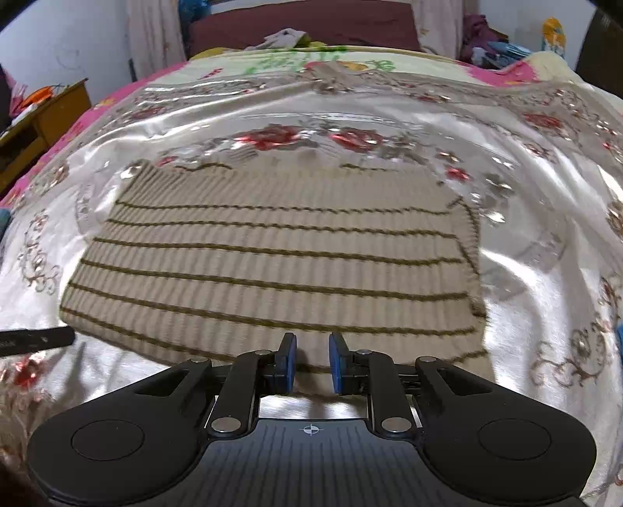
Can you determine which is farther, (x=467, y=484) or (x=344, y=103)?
(x=344, y=103)

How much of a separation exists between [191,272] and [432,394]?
196mm

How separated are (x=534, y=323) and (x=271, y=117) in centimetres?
47.9

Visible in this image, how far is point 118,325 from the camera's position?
201 millimetres

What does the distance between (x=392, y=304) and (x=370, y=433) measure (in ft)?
0.480

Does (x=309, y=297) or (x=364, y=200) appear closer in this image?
(x=309, y=297)

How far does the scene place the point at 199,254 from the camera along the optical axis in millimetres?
221

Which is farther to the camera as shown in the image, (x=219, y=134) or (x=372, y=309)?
(x=219, y=134)

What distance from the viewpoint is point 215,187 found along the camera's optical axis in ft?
0.963

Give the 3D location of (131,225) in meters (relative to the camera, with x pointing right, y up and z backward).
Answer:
(-0.188, 0.046, -0.257)

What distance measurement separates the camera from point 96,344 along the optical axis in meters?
0.205

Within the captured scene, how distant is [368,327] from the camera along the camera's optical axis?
0.602ft

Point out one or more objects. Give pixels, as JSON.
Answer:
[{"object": "dark maroon headboard", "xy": [303, 28]}, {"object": "yellow wooden side table", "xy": [50, 113]}]

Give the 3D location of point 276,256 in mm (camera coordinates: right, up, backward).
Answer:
(-27, 11, -218)

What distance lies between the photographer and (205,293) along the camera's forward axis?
205 mm

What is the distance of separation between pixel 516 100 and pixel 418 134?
0.424m

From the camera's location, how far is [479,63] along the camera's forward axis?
114.0 centimetres

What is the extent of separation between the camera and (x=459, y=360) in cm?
16.1
